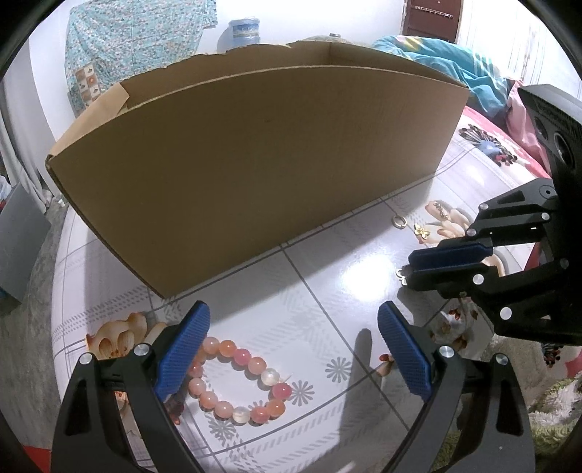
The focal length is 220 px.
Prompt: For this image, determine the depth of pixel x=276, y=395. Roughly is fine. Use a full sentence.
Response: The camera is separated from pixel x=276, y=395 by 10 cm.

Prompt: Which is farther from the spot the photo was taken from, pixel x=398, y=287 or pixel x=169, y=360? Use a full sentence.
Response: Seen from the camera, of pixel x=398, y=287 and pixel x=169, y=360 the further one is pixel x=398, y=287.

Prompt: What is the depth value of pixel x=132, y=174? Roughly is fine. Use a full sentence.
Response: From the viewpoint of this photo, pixel x=132, y=174 is 6 cm away.

